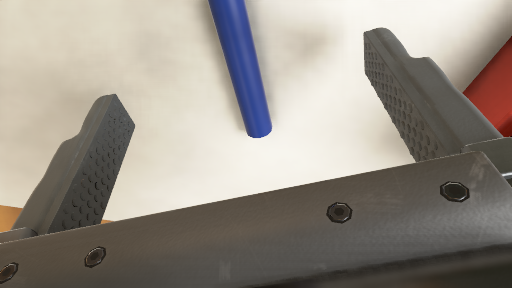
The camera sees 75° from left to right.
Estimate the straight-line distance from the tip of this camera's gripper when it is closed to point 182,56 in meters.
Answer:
0.036

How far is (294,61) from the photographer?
17.2 cm

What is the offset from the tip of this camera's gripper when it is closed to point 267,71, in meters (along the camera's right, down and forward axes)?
(0.014, -0.010, 0.023)

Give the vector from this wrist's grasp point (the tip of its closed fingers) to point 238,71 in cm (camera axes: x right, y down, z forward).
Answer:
(-0.1, -0.7, 1.0)

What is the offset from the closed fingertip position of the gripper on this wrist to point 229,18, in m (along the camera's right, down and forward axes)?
(-0.004, -0.026, -0.009)

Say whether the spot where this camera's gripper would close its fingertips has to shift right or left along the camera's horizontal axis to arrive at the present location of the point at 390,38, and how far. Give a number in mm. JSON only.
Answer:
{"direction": "right", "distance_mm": 59}

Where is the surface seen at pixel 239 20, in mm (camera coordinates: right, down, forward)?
(-7, -54, 145)

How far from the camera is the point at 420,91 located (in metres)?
0.102

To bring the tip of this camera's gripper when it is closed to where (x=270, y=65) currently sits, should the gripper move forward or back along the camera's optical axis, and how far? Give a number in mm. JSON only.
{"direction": "forward", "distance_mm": 21}

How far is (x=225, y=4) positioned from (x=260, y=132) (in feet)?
0.241

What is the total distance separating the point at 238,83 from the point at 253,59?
0.047 feet

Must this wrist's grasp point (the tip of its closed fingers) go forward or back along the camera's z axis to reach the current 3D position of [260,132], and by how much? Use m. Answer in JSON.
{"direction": "forward", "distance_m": 0.038}

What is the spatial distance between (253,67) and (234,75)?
0.033ft

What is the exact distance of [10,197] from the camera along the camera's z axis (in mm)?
230

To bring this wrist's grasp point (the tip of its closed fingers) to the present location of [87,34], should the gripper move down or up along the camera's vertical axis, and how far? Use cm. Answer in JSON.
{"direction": "up", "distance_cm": 2.3}

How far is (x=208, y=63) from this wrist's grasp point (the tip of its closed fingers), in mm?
28

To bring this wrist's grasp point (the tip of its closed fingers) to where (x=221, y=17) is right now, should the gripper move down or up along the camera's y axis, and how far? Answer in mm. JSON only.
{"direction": "up", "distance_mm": 26}

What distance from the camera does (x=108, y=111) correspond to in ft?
0.470

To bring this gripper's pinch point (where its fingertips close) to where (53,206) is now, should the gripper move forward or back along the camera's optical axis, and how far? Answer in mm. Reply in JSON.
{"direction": "back", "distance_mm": 47}

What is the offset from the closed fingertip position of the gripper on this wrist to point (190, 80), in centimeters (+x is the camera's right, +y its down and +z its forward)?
(-2.7, -0.5, 2.4)
